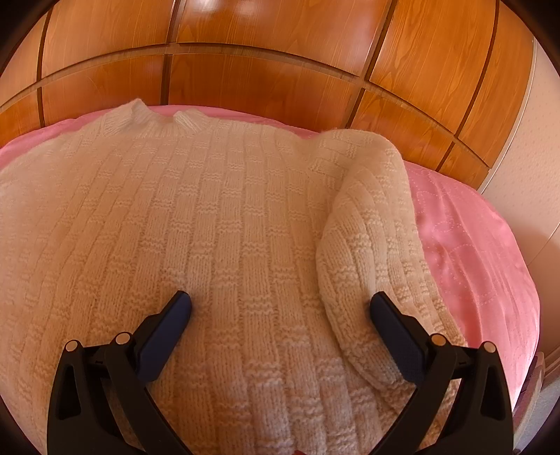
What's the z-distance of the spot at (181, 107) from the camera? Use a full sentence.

The camera sees the spot at (181, 107) at a depth of 31.1 centimeters.

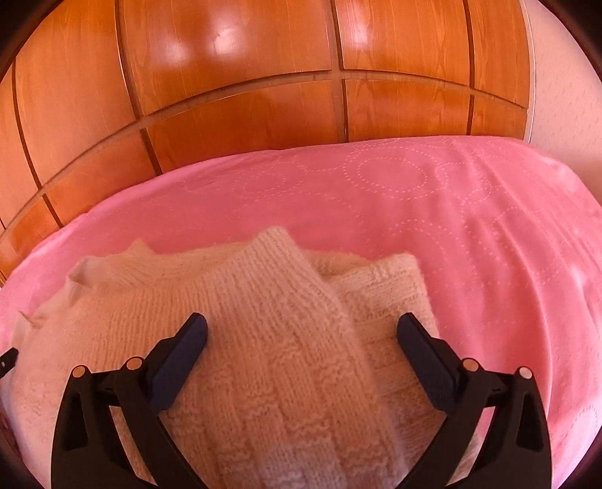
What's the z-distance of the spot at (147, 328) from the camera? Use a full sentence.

The camera sees the spot at (147, 328) at a depth of 11.5 centimeters.

